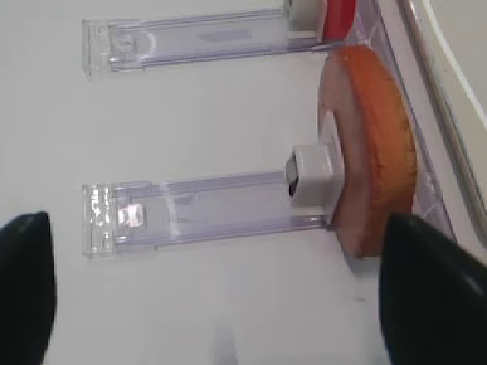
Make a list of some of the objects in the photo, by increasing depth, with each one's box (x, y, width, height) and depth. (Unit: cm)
brown toy bread slice: [318, 45, 99, 213], 24.0 cm
clear plastic rail: [83, 171, 242, 85], 32.4 cm
clear plastic rail: [83, 9, 259, 68], 38.5 cm

